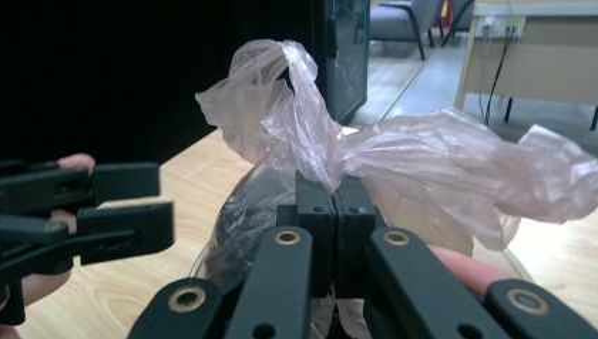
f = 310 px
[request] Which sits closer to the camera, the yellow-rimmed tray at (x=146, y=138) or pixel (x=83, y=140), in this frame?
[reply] Not in frame
[request] Distance from camera: which is greater, pixel (x=272, y=90) or pixel (x=417, y=83)?
[reply] pixel (x=417, y=83)
[request] dist the bag at (x=425, y=163) to pixel (x=513, y=211) (mm)? Leave out the unit.
[reply] 36
[request] Tell me the distance from the camera to pixel (x=352, y=26). Measure in mm. Leave out the unit.
[reply] 1771
